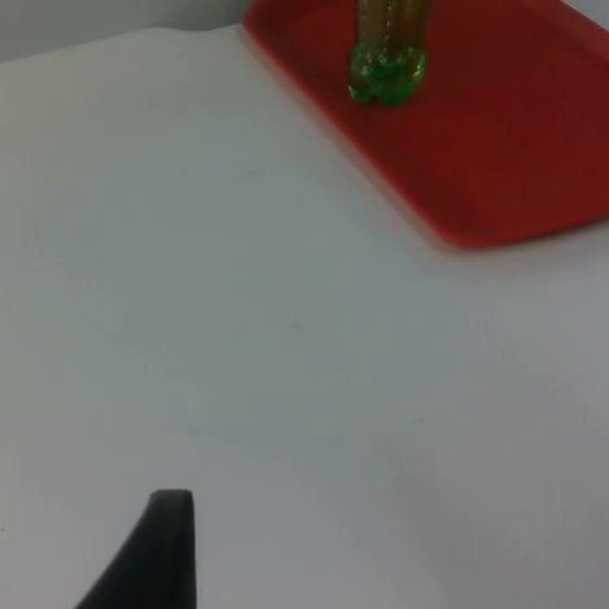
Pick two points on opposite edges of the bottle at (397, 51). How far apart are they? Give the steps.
Actual span ≈ 5.8 cm
Endpoints: (351, 48), (426, 54)
Span in the image = √((426 − 351)² + (54 − 48)²) = 75 px
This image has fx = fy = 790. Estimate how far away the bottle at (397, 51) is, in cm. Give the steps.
Distance = focal length × actual span / span in the image = 790 × 5.8 / 75 = 61.1 cm
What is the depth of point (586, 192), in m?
0.56
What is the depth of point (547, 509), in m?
0.42
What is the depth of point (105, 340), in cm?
50.8
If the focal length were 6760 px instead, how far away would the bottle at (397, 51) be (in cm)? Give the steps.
Distance = focal length × actual span / span in the image = 6760 × 5.8 / 75 = 522.8 cm
